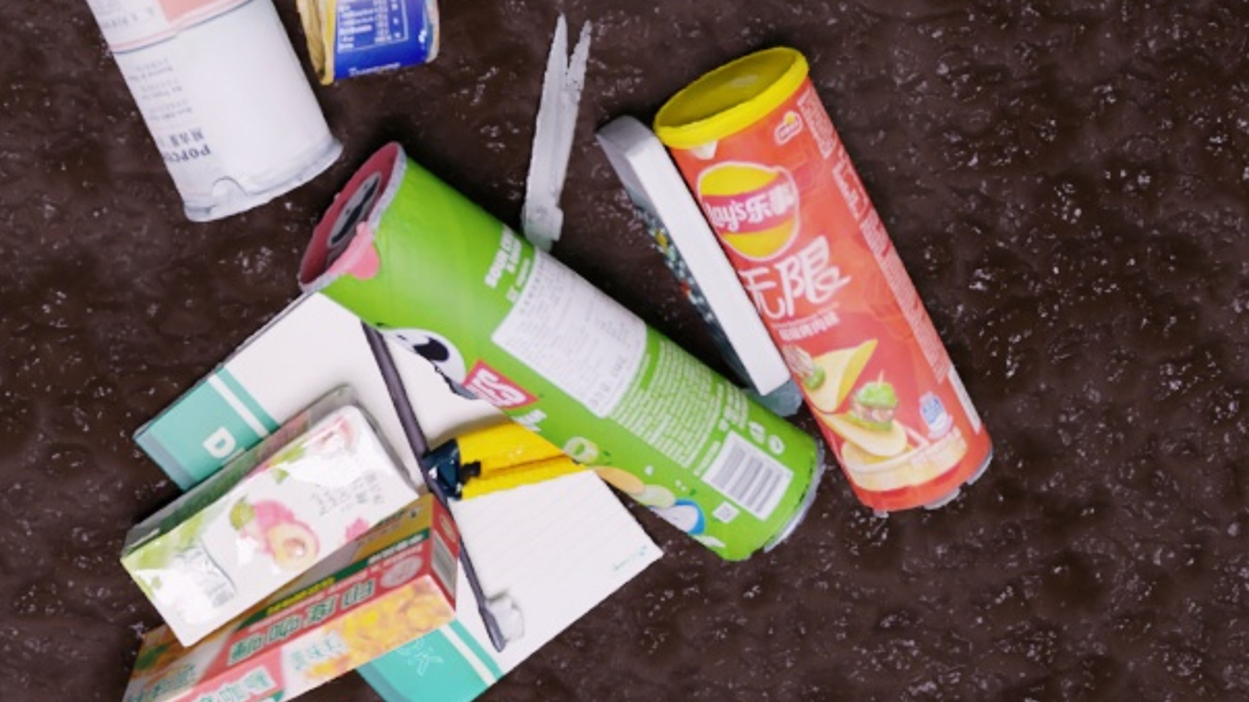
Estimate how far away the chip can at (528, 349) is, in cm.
81.4
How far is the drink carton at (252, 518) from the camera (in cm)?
83.5
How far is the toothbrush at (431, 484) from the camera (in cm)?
86.3
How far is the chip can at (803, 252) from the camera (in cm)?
85.8
